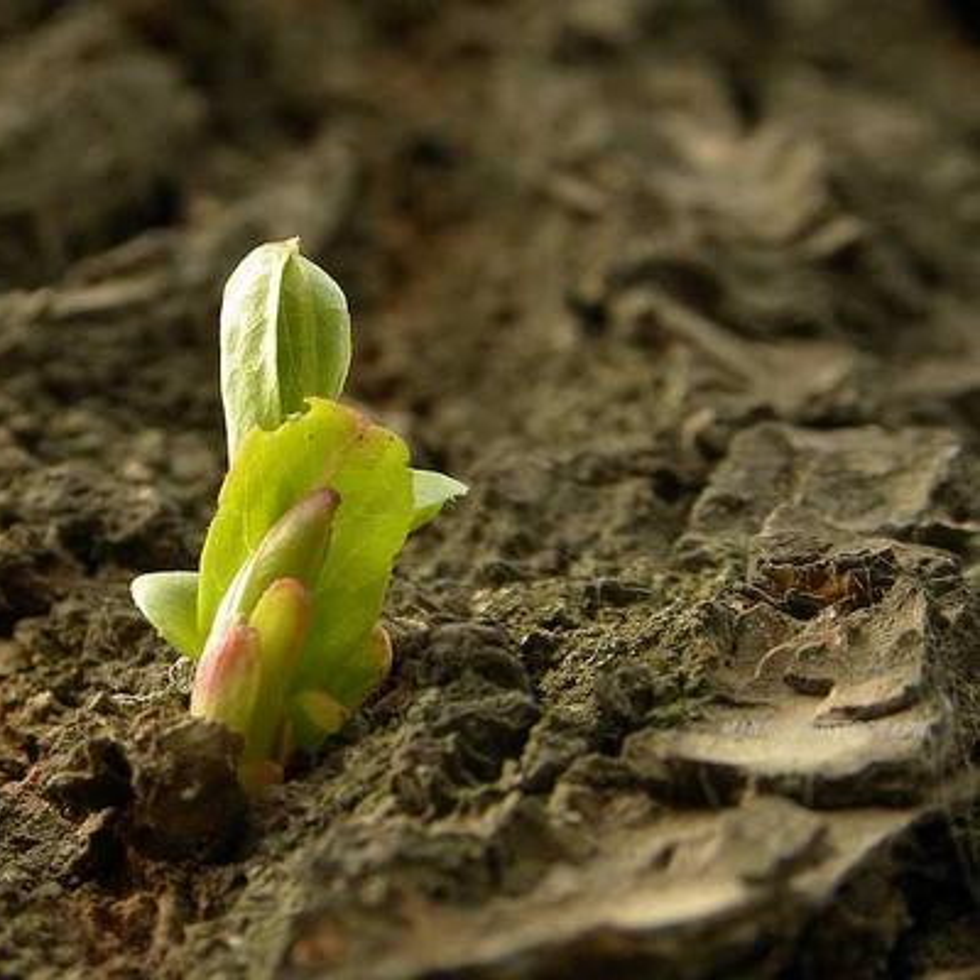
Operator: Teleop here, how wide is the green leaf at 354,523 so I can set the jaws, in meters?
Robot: Just about 0.011m.
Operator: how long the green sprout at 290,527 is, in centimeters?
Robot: Maybe 3.0cm.
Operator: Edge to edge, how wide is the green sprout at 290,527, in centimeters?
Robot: Something like 1.9cm.
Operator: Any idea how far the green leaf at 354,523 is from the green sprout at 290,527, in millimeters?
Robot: Just about 5mm.
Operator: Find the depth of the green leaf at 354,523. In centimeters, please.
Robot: The depth is 16.1cm.
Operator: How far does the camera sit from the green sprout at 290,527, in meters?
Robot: I'd estimate 0.158m.
